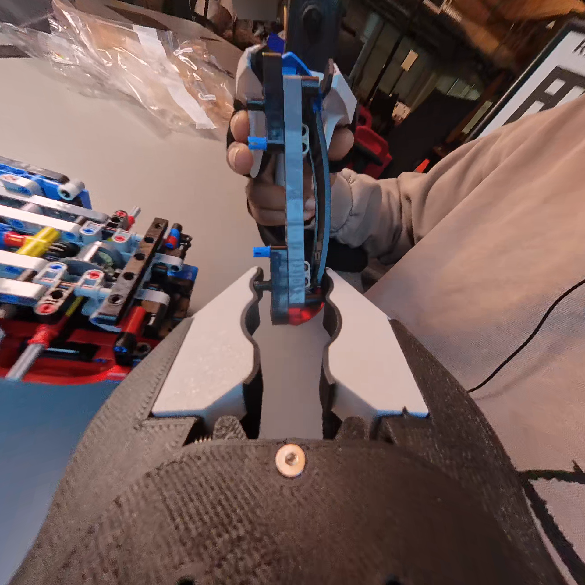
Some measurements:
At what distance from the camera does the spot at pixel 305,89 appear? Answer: The spot at pixel 305,89 appears at a camera distance of 0.104 metres.
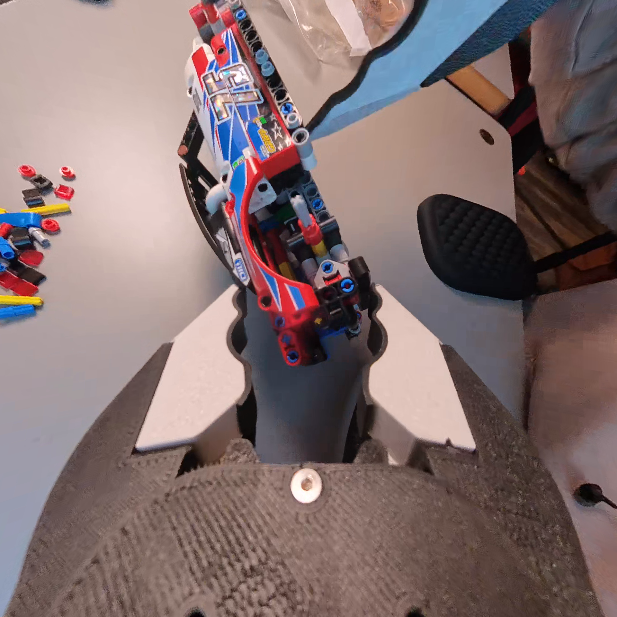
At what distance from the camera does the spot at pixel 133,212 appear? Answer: The spot at pixel 133,212 appears at a camera distance of 0.188 metres.
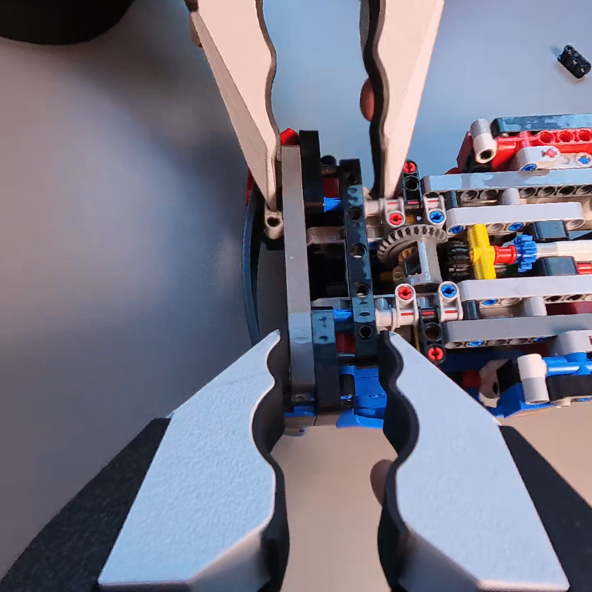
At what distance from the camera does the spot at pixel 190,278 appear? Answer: The spot at pixel 190,278 appears at a camera distance of 0.217 metres.
